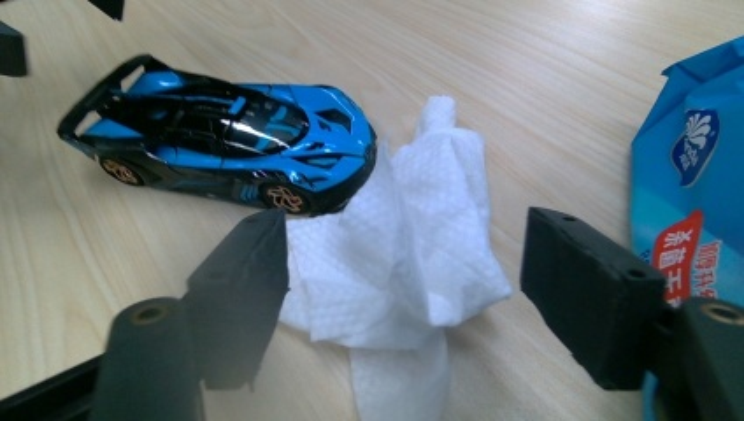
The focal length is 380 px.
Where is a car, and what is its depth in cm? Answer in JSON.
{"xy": [251, 144], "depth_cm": 17.1}
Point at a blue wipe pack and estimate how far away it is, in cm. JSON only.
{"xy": [688, 142], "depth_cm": 14.1}
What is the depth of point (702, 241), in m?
0.112
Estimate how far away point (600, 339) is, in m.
0.070
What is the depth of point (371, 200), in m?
0.131
